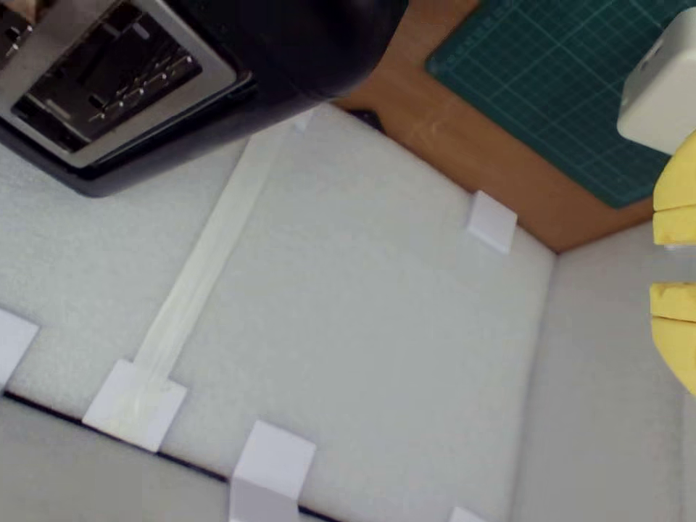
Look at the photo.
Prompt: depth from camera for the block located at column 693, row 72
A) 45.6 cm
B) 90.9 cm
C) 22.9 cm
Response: A

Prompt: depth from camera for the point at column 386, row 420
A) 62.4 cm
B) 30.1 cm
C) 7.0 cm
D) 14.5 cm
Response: A

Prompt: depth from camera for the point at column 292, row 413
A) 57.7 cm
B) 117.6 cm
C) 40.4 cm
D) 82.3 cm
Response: A

